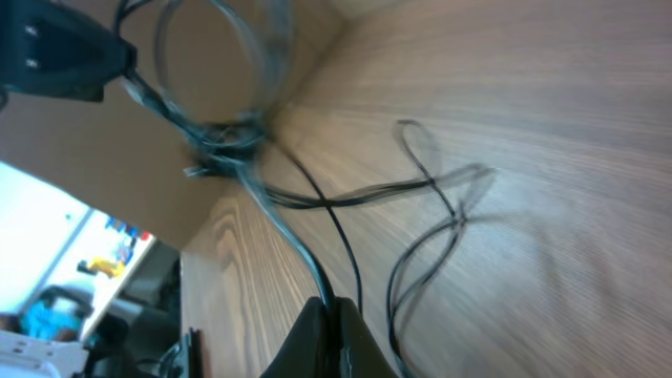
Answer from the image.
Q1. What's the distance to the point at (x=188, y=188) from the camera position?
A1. The image puts the point at (x=188, y=188) at a depth of 0.905 m.

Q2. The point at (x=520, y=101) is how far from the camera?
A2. Seen from the camera, the point at (x=520, y=101) lies at a depth of 0.334 m.

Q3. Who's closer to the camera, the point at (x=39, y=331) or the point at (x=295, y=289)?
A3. In the depth comparison of the point at (x=39, y=331) and the point at (x=295, y=289), the closer one is the point at (x=295, y=289).

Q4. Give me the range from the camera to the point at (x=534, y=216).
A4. Looking through the camera, the point at (x=534, y=216) is about 0.265 m away.

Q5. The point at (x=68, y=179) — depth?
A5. The point at (x=68, y=179) is at a depth of 0.787 m.

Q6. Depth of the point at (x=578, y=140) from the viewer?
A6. In camera coordinates, the point at (x=578, y=140) has a depth of 0.270 m.

